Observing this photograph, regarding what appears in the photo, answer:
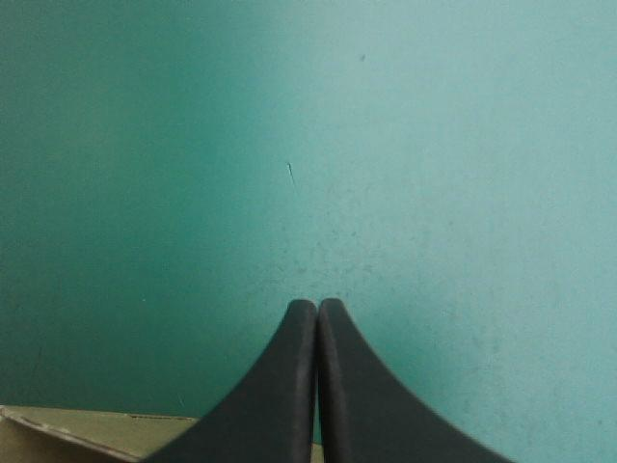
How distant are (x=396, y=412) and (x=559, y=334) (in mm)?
228

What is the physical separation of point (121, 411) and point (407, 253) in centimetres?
19.6

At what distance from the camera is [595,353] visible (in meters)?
0.255

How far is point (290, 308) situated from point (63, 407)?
0.257 m

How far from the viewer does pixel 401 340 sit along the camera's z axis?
0.273m

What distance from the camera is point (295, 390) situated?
0.259 feet

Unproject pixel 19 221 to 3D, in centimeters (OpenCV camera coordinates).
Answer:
(-19.8, 0.8, 33.1)

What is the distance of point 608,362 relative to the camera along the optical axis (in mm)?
253

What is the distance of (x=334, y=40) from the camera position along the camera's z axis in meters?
0.324

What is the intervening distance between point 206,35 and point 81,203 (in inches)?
5.74

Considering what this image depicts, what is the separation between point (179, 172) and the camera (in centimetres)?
32.0

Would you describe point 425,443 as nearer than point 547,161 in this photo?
Yes

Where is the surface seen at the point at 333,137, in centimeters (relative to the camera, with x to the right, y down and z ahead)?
(1.7, -4.6, 30.8)

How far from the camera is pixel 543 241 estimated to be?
27.3 cm

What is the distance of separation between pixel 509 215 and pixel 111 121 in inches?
10.64

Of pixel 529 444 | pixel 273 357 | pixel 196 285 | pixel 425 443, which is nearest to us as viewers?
pixel 425 443

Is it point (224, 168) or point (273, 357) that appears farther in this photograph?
point (224, 168)

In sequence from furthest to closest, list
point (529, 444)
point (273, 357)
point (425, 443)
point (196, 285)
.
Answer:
point (196, 285) → point (529, 444) → point (273, 357) → point (425, 443)

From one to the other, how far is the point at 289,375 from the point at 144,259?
249mm

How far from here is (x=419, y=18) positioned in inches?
12.50

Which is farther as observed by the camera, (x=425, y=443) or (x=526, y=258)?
(x=526, y=258)

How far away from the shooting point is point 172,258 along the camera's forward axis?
30.7 centimetres

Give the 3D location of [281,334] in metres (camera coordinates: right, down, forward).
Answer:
(-0.005, 0.026, 0.098)
